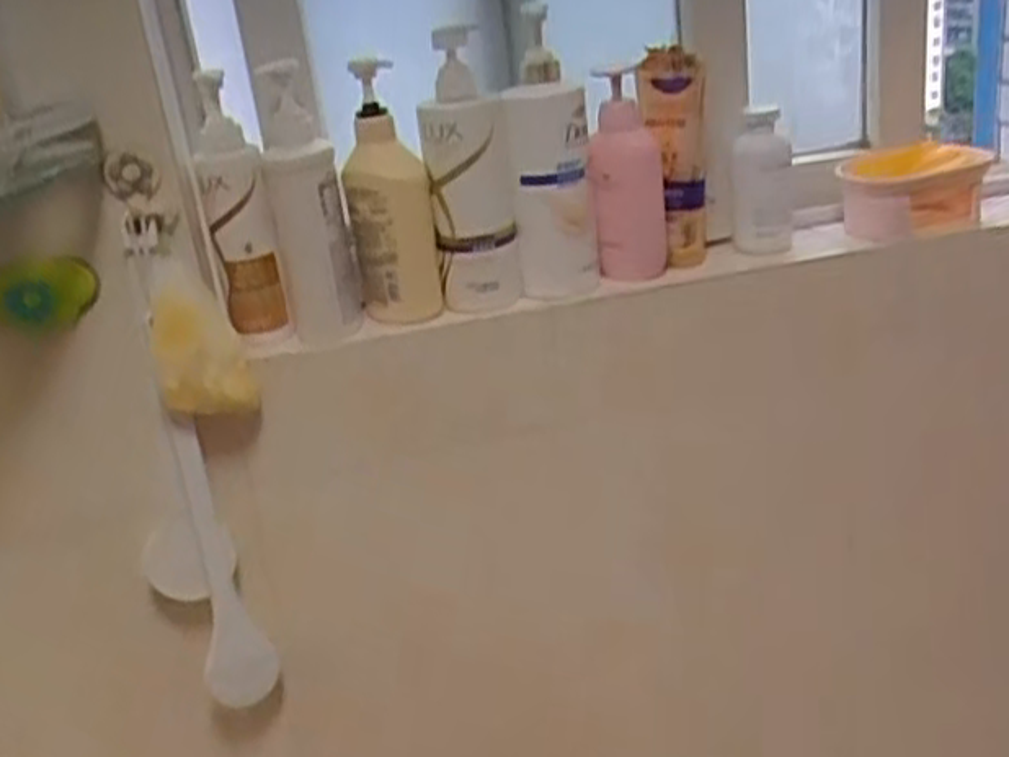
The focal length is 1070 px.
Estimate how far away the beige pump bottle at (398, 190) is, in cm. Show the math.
Edge pixels: (363, 58), (411, 324)
Real size ≈ 22.5 cm
Size in the image = sqrt((411 - 363)^2 + (324 - 58)^2) = 270 px
Depth = focal length * real size / size in the image = 1070 * 22.5 / 270 = 89.2 cm
